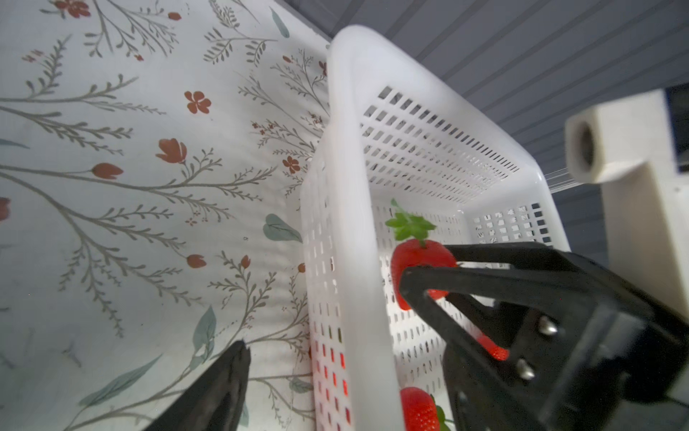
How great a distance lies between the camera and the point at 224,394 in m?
0.077

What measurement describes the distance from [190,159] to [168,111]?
31 millimetres

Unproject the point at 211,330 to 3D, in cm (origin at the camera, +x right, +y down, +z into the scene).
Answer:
(-7.5, 6.1, 13.6)

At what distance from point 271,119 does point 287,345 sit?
0.528ft

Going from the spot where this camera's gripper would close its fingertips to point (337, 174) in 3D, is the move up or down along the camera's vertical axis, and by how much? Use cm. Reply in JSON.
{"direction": "up", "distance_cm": 6.4}

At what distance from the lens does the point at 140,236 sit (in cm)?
12.7

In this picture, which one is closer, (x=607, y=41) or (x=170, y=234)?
(x=170, y=234)

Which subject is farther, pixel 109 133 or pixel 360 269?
pixel 109 133

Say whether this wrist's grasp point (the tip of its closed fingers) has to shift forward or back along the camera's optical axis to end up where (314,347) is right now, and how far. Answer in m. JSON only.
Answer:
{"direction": "forward", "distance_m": 0.066}

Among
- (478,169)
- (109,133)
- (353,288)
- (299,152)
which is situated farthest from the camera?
(478,169)

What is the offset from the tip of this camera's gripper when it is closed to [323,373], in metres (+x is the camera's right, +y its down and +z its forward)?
(-0.012, 0.037, 0.048)

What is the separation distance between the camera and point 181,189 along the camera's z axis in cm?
14.5

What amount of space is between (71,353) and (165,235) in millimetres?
58

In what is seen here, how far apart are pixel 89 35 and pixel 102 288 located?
133mm

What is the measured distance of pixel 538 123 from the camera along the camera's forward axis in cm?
46.2

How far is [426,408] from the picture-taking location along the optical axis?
0.166 m

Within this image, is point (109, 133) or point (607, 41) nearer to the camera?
point (109, 133)

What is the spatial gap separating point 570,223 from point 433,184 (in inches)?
22.48

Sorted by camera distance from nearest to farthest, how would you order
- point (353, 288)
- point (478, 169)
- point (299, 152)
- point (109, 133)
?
point (353, 288) < point (109, 133) < point (299, 152) < point (478, 169)

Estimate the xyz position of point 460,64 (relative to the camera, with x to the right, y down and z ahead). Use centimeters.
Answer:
(16.9, -20.4, 35.0)

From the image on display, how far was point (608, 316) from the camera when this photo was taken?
8.4cm

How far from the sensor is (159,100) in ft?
0.492

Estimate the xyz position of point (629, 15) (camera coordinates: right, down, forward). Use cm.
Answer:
(34.5, -22.7, 29.2)

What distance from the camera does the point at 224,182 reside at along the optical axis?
0.531 feet

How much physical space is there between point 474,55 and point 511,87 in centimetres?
10.0

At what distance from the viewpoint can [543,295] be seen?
92 mm

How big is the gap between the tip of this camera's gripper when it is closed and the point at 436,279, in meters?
0.055
